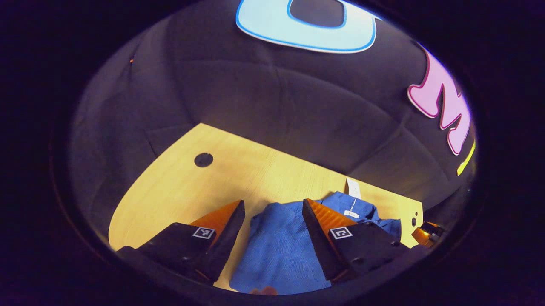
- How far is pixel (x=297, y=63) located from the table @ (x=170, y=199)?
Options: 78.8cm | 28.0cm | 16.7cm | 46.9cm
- 46.9cm
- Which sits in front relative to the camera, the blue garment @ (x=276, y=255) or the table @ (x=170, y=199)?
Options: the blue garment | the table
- the blue garment
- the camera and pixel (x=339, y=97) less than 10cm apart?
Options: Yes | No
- No
